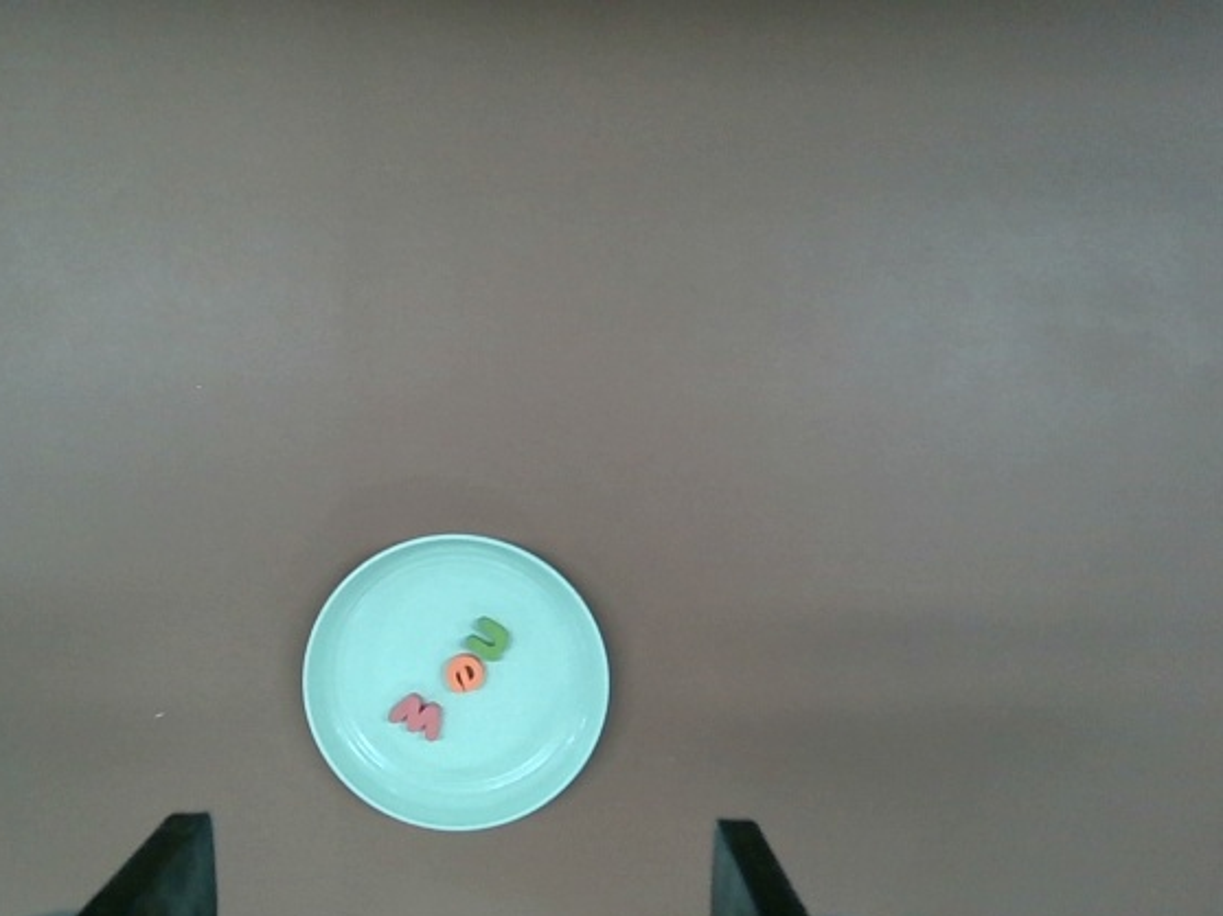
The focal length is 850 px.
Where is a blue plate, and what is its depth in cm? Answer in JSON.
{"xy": [518, 735], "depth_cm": 57.5}
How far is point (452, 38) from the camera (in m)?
0.53
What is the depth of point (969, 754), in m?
0.58
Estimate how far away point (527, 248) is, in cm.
54.2
